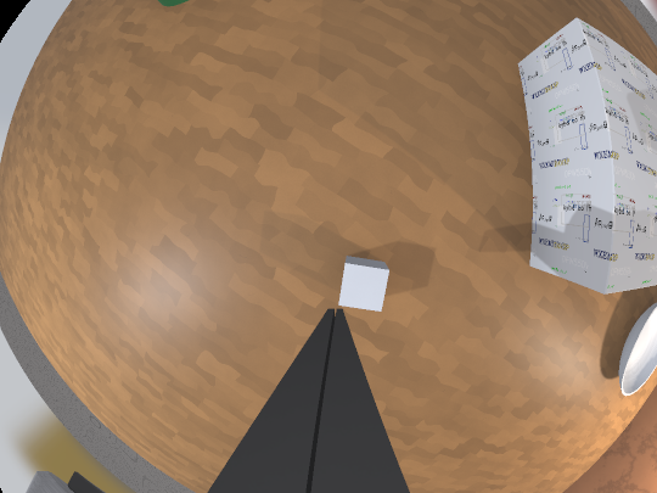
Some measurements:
**remaining fingertip advance to the cube @ column 364, row 284?**
~4.1 centimeters.

**In image space from the wrist cam, does the gripper go up or down toward the box @ column 607, row 171?**
Up.

**How much higher or lower than the tool line is the bowl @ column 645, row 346, as seen by the wrist camera?**
11.8 centimeters down.

